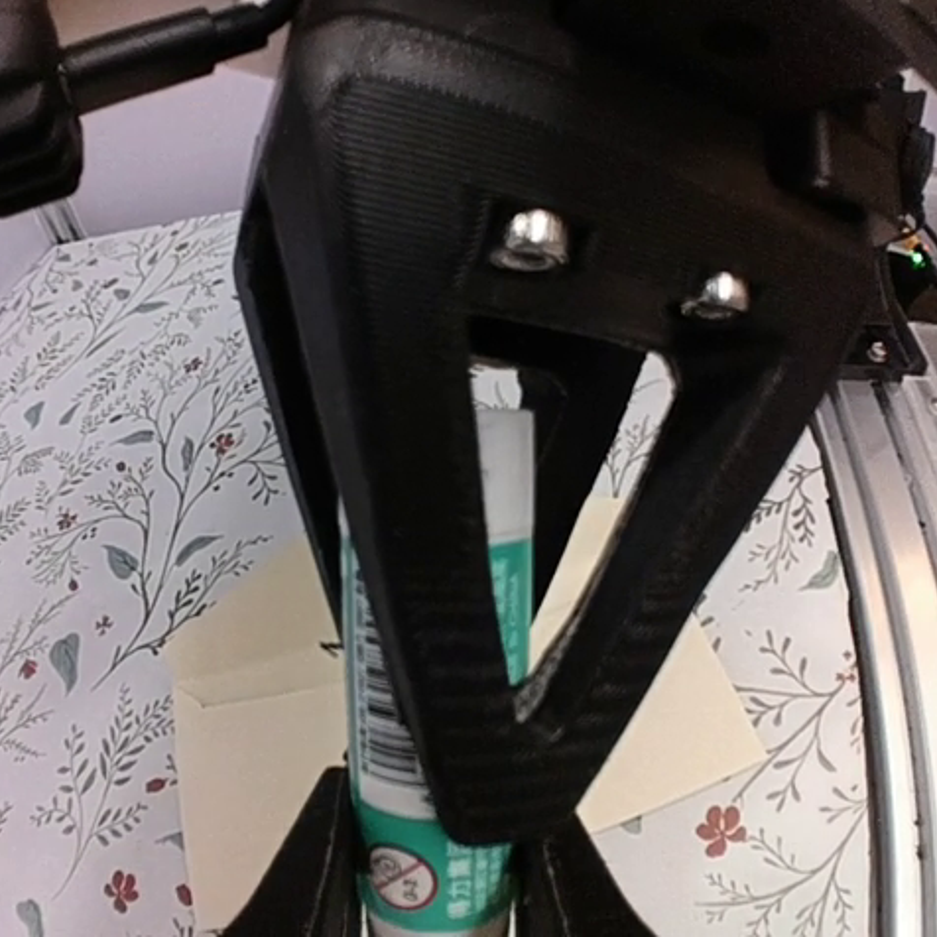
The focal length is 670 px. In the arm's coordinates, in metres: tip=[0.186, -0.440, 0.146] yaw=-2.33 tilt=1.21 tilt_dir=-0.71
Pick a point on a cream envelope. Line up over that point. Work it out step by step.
Cream envelope: pixel (258, 686)
Where the gripper would land: (437, 794)
Offset right in the picture ≈ -0.097 m
Offset up in the picture ≈ 0.085 m
Picture right, in the arm's axes = (cos(yaw), sin(yaw)) = (cos(-2.33), sin(-2.33)) = (-0.688, -0.725)
Picture up, in the arm's axes = (-sin(yaw), cos(yaw)) = (0.725, -0.688)
Move = offset right · picture right + offset up · picture up = -0.097 · (-0.688, -0.725) + 0.085 · (0.725, -0.688) = (0.128, 0.012) m
New position = tip + move = (0.186, -0.440) + (0.128, 0.012) = (0.314, -0.428) m
Length of the move = √(0.128² + 0.012²) = 0.129 m
Lined up before the move (within 0.02 m)? 0.129 ≥ 0.02, so no
